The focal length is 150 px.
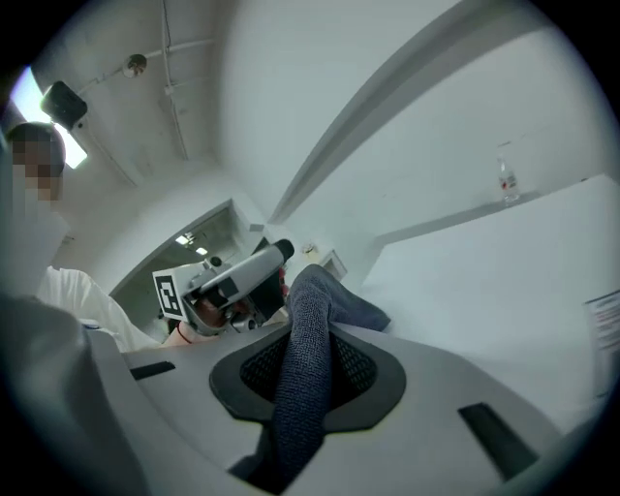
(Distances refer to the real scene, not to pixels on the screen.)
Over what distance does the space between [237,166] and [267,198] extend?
0.64 meters

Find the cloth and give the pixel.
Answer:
(329, 305)

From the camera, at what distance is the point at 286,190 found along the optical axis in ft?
4.24

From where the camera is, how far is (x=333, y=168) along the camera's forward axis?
0.97m

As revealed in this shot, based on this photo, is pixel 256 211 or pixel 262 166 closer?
pixel 262 166

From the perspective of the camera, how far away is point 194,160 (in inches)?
67.93

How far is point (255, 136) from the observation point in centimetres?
105.5

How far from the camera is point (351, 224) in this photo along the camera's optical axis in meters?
1.21

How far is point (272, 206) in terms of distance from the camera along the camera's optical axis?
5.457ft

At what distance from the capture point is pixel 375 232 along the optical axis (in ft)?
3.53

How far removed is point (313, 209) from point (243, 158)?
100.9cm

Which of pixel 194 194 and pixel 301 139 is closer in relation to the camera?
pixel 301 139

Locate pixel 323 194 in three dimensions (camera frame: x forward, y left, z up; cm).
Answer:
(122.1, -9.7, 49.2)

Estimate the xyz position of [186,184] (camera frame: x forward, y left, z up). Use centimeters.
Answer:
(165.5, 185.6, 97.9)

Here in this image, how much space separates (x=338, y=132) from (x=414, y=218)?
718 millimetres

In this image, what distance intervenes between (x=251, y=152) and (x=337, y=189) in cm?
97.2

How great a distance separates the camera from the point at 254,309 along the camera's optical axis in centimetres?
18.5

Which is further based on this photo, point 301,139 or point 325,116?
point 301,139
